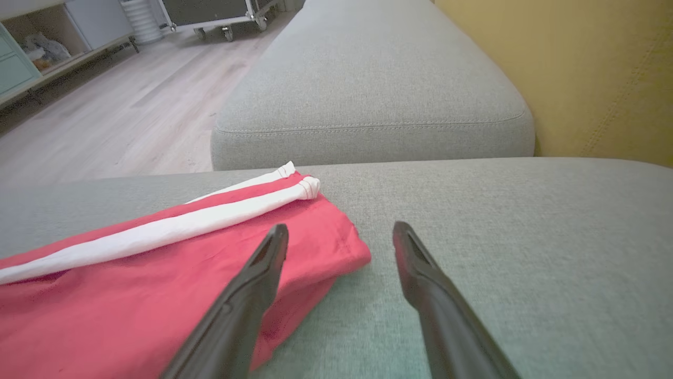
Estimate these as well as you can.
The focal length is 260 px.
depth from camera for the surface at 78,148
Roughly 115.7 cm.
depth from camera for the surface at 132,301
Roughly 14.2 cm.
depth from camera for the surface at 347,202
Roughly 22.6 cm.
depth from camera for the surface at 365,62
Roughly 48.8 cm.
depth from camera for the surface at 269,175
Roughly 25.7 cm.
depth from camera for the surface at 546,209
Roughly 20.5 cm.
